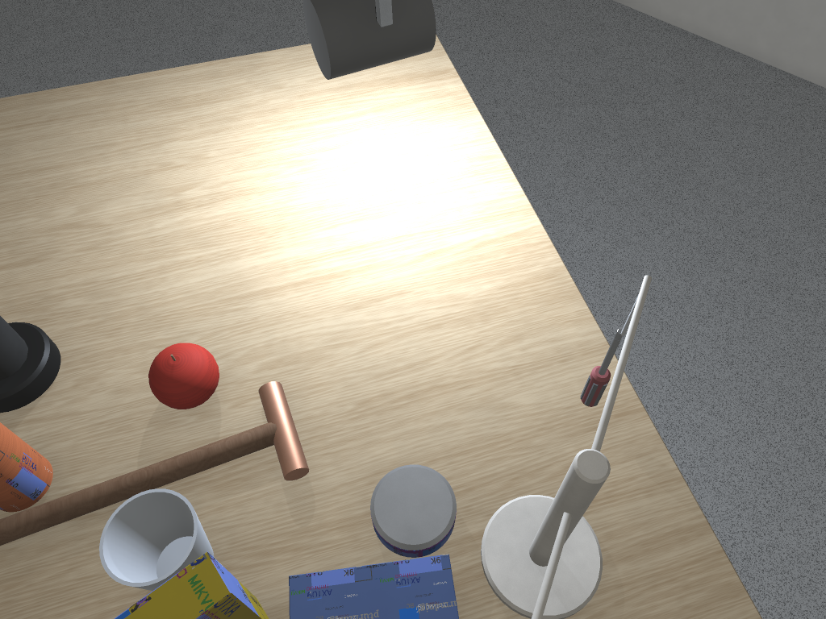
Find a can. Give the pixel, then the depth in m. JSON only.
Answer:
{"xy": [413, 510], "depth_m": 0.617}

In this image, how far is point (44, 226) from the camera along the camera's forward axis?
891 mm

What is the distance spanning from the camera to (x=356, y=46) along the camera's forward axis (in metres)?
0.56

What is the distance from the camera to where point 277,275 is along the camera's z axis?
83.4 centimetres

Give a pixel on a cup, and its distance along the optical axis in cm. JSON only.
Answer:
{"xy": [152, 539], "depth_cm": 60.8}

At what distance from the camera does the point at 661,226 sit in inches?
83.82

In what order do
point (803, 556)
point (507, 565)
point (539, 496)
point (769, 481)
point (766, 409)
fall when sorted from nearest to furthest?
point (507, 565)
point (539, 496)
point (803, 556)
point (769, 481)
point (766, 409)

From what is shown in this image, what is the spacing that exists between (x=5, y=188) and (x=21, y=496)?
521mm

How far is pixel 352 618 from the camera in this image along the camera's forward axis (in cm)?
52.3

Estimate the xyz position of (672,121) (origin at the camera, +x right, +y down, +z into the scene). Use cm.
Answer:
(100.2, -72.8, 244.5)

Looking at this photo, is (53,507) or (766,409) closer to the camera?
(53,507)

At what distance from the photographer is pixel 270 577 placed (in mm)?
616

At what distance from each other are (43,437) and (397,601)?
0.45 metres

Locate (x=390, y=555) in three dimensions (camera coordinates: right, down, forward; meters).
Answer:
(-0.023, 0.244, 0.626)

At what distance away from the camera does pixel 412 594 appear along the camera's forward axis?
0.53m

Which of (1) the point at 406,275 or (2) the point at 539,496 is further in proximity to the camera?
(1) the point at 406,275

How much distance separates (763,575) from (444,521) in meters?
1.26

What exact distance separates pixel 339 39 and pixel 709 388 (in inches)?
62.28

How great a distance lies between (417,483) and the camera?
0.63m
